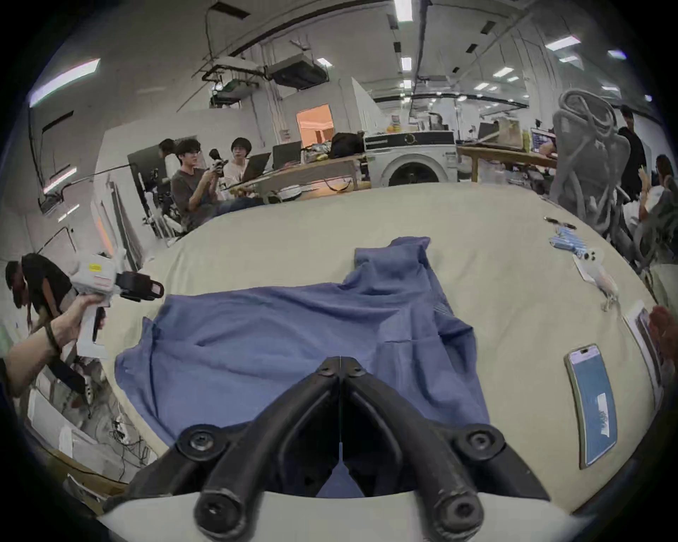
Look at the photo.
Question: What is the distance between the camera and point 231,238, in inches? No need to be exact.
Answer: 28 in

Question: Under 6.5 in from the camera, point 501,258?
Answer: no

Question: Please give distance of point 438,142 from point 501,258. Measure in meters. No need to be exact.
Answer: 1.07 m

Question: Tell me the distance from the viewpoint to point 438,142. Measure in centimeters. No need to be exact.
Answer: 97 cm

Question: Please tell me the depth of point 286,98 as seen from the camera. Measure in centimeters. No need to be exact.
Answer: 461 cm

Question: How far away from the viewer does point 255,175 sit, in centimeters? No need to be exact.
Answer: 134 cm

